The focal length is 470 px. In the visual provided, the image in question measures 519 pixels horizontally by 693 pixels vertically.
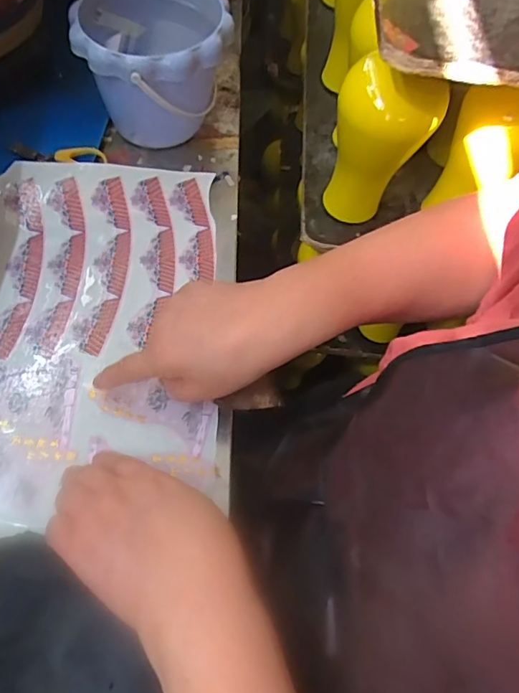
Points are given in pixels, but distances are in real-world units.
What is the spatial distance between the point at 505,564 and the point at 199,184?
451 millimetres

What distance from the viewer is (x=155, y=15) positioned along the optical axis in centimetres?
53.3

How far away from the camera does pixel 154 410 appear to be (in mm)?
391

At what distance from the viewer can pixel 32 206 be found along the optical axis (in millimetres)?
474

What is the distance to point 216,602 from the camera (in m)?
0.231

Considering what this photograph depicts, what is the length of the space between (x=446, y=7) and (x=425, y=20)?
25mm

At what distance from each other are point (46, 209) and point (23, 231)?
3.5cm

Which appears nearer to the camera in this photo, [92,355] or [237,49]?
[92,355]

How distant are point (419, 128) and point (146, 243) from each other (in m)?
0.288

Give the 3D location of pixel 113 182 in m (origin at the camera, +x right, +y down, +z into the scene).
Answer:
(-0.157, -0.170, 0.492)

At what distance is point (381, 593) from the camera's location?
8.40 inches

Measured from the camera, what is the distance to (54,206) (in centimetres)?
47.8

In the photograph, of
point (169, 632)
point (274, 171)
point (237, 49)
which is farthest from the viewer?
point (274, 171)

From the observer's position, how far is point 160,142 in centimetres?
53.7

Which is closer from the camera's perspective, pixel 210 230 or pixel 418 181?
pixel 210 230

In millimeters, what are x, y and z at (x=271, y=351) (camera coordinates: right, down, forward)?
(5, 5, 323)

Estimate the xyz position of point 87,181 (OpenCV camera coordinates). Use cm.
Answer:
(-18.4, -16.9, 48.5)

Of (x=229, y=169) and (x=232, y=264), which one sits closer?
(x=232, y=264)

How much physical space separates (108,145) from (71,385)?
1.008 feet

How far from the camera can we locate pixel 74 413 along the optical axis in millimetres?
376

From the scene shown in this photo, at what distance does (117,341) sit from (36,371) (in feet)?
0.247

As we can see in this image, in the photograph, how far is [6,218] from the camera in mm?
464

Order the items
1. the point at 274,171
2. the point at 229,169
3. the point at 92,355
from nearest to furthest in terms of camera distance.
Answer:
the point at 92,355, the point at 229,169, the point at 274,171
